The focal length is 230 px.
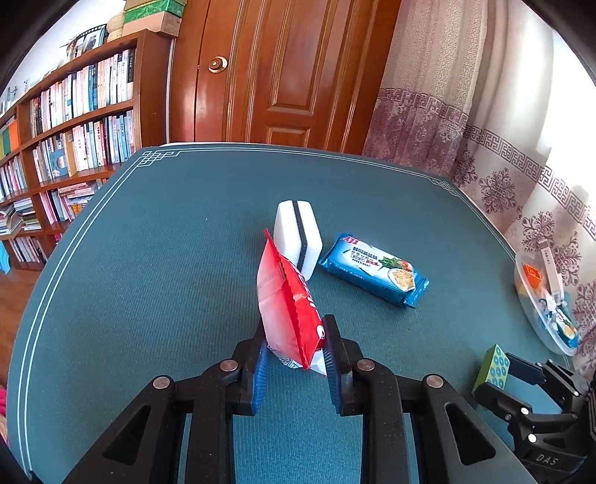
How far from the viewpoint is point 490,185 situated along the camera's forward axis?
0.429 meters

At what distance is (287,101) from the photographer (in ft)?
2.428

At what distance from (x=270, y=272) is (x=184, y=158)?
1.135ft

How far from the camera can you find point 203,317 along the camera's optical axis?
15.6cm

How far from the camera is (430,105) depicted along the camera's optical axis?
0.423 m

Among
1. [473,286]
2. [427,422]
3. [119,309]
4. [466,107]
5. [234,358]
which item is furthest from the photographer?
[466,107]

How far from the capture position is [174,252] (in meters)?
0.192

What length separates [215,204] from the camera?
0.827 feet

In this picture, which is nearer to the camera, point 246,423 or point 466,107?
point 246,423

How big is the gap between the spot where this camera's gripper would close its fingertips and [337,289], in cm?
7.4

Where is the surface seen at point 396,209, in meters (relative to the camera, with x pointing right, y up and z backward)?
(0.147, 0.080, -0.321)

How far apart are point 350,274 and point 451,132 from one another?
0.564 meters

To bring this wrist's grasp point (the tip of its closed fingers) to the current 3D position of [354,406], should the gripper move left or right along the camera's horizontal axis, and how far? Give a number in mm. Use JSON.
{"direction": "right", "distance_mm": 19}

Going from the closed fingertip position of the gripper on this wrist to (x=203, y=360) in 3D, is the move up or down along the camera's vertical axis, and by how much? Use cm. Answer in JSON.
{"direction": "down", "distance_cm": 3.1}

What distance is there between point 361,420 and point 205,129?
3.283ft

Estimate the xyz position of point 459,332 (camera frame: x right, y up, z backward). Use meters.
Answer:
(0.159, -0.070, -0.181)

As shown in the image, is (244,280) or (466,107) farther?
(466,107)

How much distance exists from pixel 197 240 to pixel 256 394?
0.570 feet

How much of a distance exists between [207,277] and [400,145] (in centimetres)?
64.4

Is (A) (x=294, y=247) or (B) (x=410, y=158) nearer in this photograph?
(A) (x=294, y=247)

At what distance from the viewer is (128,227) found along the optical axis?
20.2cm

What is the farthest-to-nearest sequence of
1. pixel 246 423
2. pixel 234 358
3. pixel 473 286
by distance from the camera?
pixel 473 286 > pixel 246 423 > pixel 234 358

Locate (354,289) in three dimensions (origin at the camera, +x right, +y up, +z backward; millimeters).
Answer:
(48, -24, -199)

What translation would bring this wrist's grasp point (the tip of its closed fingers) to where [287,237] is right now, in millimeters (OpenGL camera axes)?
(-9, 52, -33)

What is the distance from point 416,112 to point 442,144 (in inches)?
4.46

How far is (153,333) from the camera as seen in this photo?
13.7cm

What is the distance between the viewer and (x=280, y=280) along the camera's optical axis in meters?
0.098
